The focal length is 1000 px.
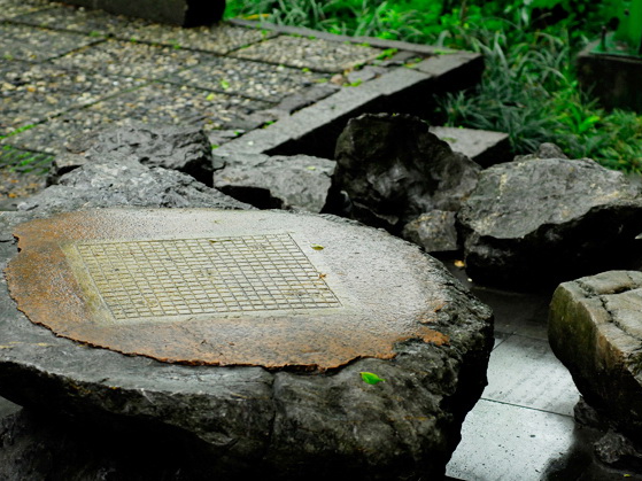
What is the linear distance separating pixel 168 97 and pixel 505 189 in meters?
3.01

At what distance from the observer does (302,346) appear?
2.82 m

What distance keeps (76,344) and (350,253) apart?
1.07 metres

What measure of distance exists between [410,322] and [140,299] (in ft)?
2.73

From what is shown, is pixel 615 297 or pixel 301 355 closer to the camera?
pixel 301 355

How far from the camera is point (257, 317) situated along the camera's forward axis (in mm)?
2991

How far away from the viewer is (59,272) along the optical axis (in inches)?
127

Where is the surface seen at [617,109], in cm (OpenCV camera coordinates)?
(222, -98, 749)

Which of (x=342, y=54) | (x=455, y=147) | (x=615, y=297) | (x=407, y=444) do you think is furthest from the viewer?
(x=342, y=54)

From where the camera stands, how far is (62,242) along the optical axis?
3445mm

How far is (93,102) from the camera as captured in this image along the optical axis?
6.84 m

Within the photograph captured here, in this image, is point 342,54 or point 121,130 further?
point 342,54

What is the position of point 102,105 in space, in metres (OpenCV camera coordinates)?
(-1.48, -0.92, 6.78)

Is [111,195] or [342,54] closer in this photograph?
[111,195]

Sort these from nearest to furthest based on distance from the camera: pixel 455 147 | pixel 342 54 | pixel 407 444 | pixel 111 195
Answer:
pixel 407 444, pixel 111 195, pixel 455 147, pixel 342 54

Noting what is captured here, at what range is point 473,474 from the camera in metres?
3.26

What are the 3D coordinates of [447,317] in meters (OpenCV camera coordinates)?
(0.39, 0.24, 3.07)

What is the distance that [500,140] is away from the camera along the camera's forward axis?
6.32 m

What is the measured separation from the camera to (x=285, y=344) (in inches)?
111

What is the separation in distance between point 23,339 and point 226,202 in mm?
1494

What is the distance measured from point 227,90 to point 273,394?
4.71m

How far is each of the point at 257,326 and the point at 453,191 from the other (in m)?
2.62

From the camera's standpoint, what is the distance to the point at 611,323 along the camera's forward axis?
10.8 feet
